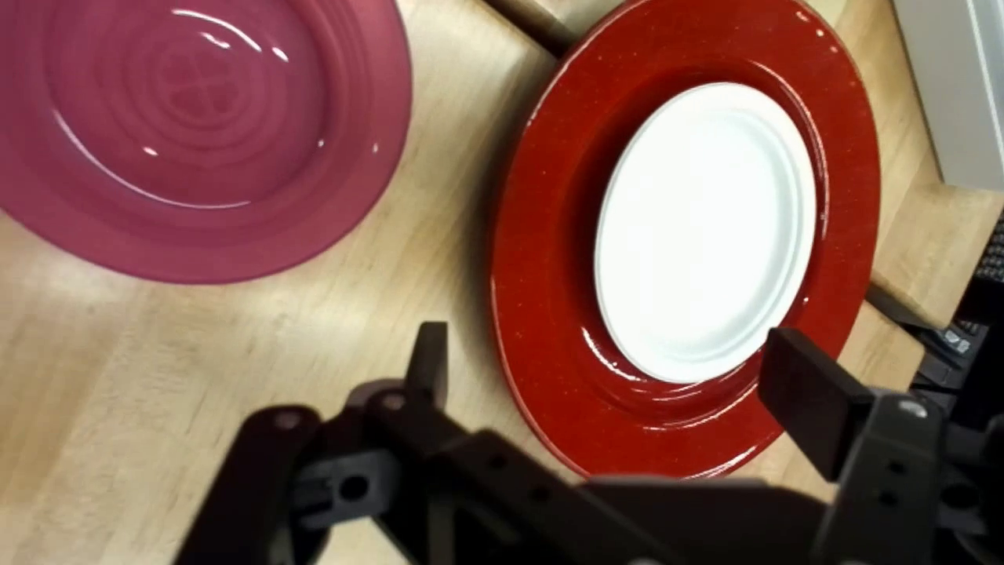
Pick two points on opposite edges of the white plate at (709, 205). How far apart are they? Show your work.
Actual size: about 15.1 cm
Edges: (668, 381), (742, 85)
Size in pixels = sqrt((742 - 668)^2 + (381 - 85)^2) = 305 px
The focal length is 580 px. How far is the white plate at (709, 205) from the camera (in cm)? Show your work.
Distance from the camera = focal length * actual size / size in pixels = 580 * 15.1 / 305 = 28.7 cm
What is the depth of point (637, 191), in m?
0.272
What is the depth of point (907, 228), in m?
0.401
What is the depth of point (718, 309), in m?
0.317
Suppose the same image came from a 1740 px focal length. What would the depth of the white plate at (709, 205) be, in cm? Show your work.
Distance from the camera = focal length * actual size / size in pixels = 1740 * 15.1 / 305 = 86.1 cm
